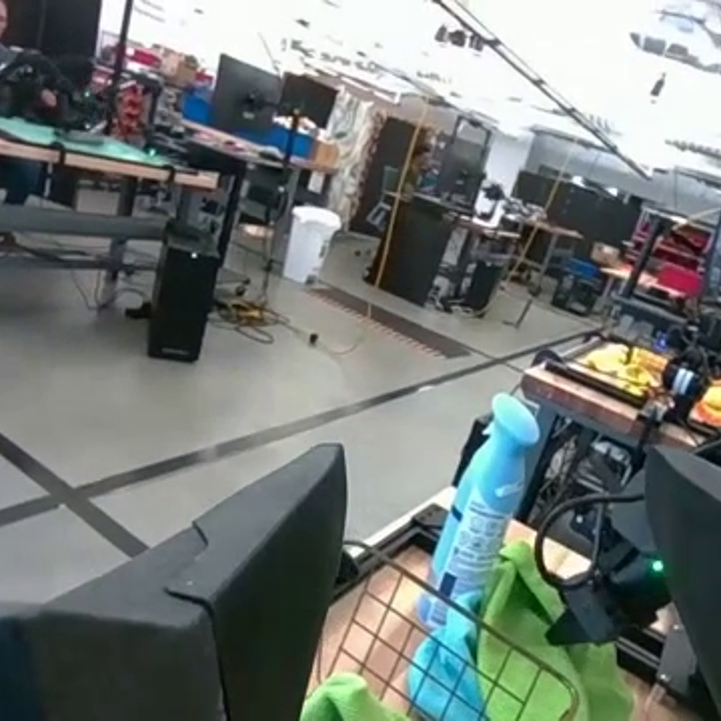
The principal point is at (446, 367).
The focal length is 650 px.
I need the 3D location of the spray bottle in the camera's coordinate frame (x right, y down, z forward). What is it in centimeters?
[4.4, 11.0, 60.8]
